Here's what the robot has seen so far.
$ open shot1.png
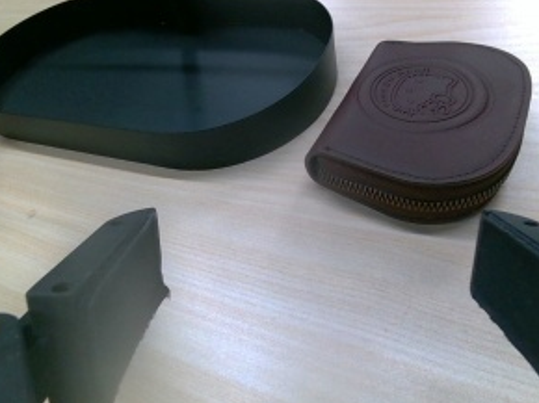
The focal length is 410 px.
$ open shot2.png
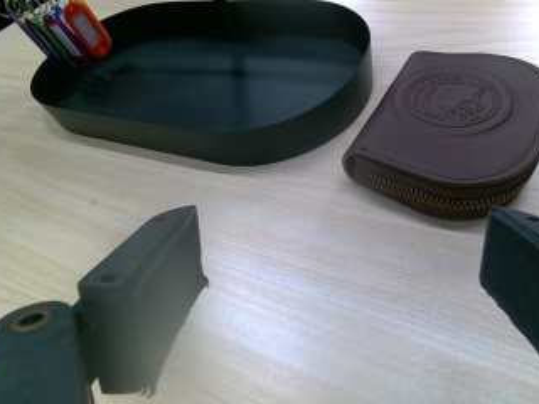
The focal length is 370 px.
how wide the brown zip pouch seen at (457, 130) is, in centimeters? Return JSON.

{"result_cm": 8.4}

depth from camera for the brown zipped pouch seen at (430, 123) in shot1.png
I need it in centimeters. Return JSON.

{"result_cm": 18.2}

